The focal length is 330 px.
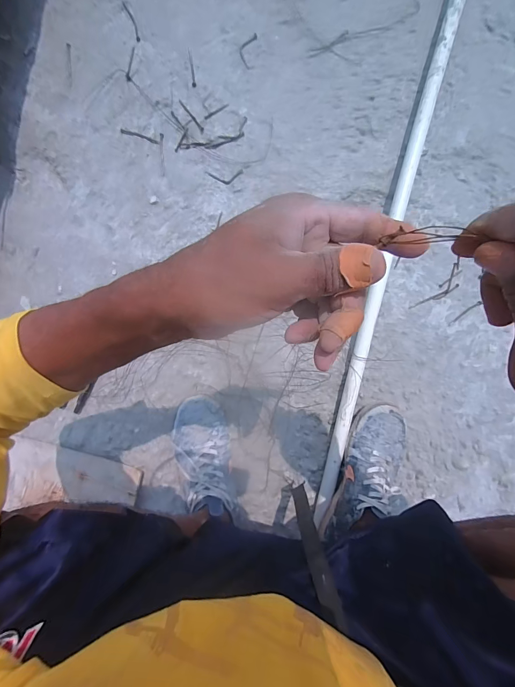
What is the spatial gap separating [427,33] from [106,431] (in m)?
0.926

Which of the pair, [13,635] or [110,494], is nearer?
[13,635]

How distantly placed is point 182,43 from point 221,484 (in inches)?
30.79

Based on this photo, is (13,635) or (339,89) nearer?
(13,635)

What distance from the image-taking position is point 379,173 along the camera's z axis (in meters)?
0.612

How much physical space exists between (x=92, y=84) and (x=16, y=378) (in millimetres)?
634

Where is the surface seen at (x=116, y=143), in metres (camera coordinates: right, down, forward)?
(-0.257, -0.366, 0.609)

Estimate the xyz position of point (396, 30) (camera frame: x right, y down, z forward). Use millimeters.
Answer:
(248, -560, 597)

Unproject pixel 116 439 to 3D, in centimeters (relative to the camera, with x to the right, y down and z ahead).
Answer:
(-26.5, 18.0, 62.4)

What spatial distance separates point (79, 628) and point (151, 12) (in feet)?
2.839

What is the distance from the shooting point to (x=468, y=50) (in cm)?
59.7

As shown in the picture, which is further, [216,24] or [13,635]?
[216,24]

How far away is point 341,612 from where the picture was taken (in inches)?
14.13

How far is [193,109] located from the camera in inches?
23.99

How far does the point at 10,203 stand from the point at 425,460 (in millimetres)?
905

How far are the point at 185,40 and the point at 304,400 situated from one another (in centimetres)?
69.1

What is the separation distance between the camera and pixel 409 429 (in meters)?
0.624

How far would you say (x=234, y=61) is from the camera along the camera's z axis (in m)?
0.608

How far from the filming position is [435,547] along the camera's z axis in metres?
0.310

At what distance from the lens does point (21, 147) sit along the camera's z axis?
60.9 cm

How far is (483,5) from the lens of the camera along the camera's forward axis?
23.47 inches

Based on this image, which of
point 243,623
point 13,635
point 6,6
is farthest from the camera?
point 6,6

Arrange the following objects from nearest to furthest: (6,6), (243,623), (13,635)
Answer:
(13,635) → (243,623) → (6,6)
